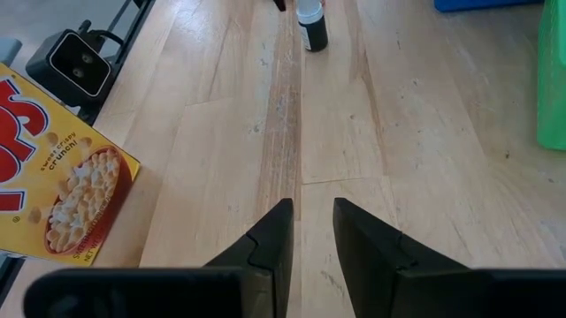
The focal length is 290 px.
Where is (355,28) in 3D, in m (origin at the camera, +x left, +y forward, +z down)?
(-0.055, 0.220, -0.103)

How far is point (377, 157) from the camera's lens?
0.513 feet

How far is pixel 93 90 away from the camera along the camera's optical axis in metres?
0.249

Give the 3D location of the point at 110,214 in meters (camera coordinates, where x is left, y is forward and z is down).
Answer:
(0.110, 0.179, 0.033)

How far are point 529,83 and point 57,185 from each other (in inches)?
10.17

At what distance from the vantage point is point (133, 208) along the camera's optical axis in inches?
7.23

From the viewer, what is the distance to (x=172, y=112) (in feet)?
0.740

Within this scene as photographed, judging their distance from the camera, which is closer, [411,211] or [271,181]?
[411,211]

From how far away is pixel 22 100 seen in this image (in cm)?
13.3

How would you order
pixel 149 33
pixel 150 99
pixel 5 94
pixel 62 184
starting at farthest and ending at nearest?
pixel 149 33 → pixel 150 99 → pixel 62 184 → pixel 5 94

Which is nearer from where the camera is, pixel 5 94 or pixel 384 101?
pixel 5 94

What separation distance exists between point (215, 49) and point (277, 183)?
157 millimetres

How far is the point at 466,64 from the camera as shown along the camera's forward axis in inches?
6.82

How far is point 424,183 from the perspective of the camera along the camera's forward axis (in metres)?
0.142

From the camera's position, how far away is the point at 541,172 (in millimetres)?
129

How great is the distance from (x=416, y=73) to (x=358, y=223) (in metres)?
0.138

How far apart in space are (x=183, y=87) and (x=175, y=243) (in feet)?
0.447
